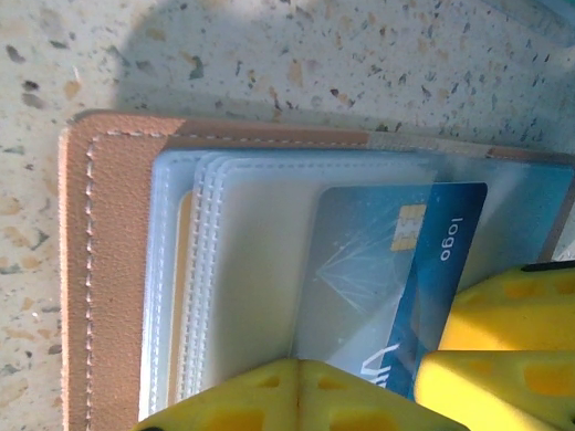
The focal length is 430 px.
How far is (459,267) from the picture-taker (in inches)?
4.70

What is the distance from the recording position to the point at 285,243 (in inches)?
3.22

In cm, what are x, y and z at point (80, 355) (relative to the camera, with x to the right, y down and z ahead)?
(-3.5, 2.4, 7.2)

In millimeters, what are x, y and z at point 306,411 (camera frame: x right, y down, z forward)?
(3, 31, 68)

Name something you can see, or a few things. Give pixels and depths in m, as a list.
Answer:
- card (425,260): 0.109 m

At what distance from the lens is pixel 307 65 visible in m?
0.082

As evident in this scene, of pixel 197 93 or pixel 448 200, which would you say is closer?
pixel 197 93

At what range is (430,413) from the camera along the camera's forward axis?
67 mm

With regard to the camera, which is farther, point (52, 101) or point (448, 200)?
point (448, 200)

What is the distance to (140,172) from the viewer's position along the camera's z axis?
0.068m

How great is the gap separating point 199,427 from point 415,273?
6.5 cm

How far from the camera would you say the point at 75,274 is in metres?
0.067

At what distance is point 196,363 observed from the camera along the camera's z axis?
3.20 inches

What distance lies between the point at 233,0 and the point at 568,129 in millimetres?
132

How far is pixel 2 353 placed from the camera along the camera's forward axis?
0.069 metres

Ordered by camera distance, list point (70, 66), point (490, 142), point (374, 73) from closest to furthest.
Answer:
point (70, 66) → point (374, 73) → point (490, 142)

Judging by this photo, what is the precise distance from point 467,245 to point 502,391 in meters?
0.042

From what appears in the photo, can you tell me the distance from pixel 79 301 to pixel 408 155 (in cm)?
7.3
